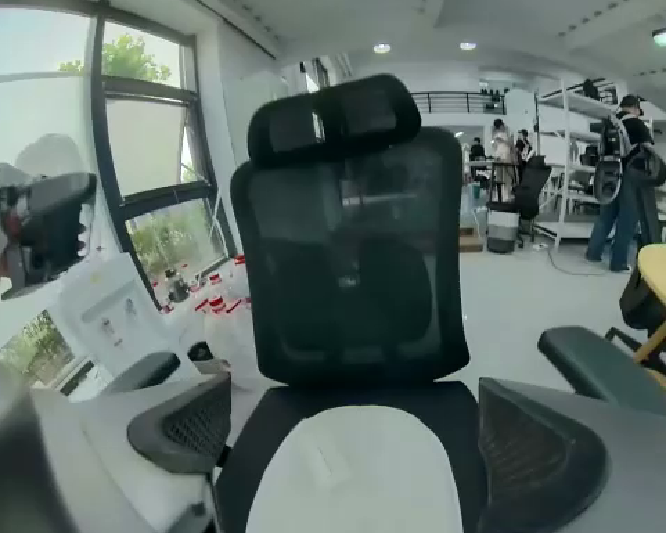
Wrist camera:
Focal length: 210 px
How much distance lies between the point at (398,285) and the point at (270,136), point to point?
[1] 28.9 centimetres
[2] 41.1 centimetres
[2] 41.1 centimetres
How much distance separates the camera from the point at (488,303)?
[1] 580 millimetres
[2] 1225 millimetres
[2] 1225 millimetres
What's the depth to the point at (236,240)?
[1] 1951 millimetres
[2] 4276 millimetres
[1] 1951 millimetres
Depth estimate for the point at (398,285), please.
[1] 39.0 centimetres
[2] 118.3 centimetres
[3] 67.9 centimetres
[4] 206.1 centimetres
[1] 39.0 centimetres
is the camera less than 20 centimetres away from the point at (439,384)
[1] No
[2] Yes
[1] No
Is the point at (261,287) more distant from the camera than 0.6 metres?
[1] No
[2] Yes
[1] No
